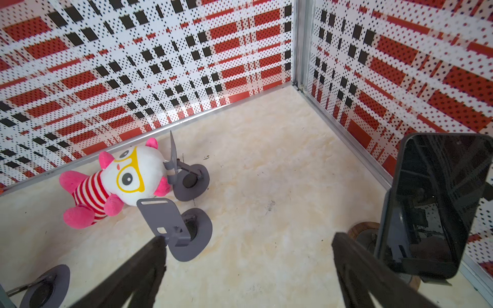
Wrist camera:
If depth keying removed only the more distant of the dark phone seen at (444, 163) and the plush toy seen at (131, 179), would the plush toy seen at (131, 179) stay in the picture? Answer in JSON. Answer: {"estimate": "no"}
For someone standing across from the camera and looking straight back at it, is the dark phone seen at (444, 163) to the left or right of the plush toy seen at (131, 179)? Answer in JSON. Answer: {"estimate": "left"}
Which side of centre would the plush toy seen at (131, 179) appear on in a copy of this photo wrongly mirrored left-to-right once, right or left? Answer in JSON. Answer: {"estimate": "right"}
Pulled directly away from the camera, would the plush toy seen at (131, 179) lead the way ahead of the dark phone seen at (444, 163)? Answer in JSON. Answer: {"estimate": "yes"}
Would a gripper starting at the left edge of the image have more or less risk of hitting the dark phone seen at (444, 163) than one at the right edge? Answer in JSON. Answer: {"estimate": "less"}
